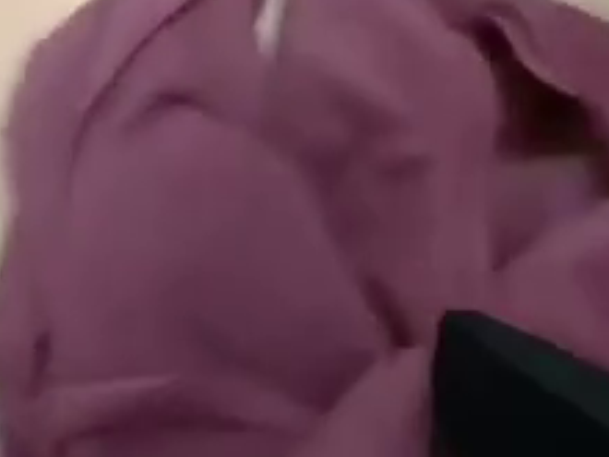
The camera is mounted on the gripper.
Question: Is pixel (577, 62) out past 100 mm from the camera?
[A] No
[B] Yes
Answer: B

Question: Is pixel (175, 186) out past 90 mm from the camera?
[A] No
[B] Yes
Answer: B

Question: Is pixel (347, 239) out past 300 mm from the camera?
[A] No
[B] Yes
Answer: A

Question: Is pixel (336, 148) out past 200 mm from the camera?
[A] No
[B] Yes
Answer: A

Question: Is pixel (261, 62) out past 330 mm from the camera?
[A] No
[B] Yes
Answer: A

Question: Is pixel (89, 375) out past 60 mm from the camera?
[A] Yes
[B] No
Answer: A

